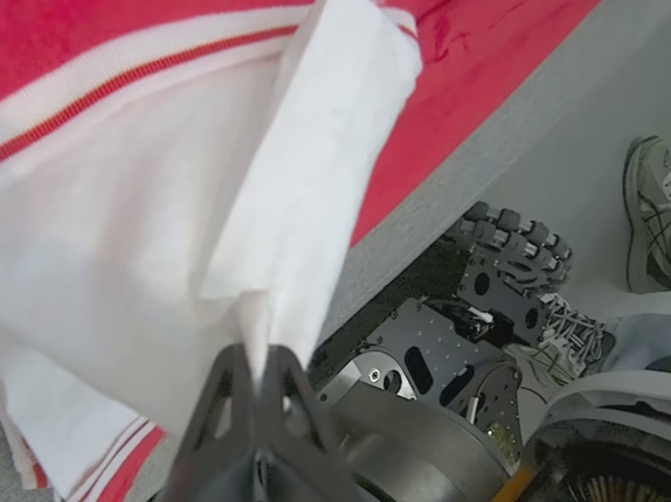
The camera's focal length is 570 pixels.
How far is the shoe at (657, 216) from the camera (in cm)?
103.3
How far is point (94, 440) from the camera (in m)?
0.198
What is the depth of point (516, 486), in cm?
43.0
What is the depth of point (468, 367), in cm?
66.6
